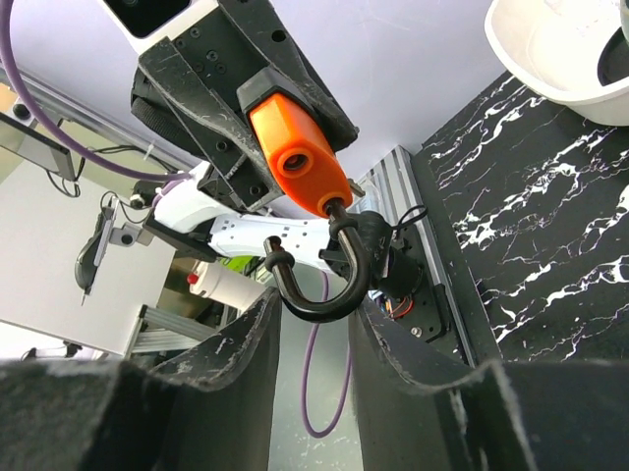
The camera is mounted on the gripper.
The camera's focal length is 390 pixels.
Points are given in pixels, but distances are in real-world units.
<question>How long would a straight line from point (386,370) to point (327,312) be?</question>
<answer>47 millimeters</answer>
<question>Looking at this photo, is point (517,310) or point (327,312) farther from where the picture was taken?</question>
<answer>point (517,310)</answer>
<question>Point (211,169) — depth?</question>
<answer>376 millimeters</answer>
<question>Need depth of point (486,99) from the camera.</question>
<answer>600 millimeters</answer>
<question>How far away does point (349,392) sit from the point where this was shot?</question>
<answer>552 millimeters</answer>
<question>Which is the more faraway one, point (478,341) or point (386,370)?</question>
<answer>point (478,341)</answer>
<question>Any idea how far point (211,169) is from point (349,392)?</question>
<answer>370 millimeters</answer>
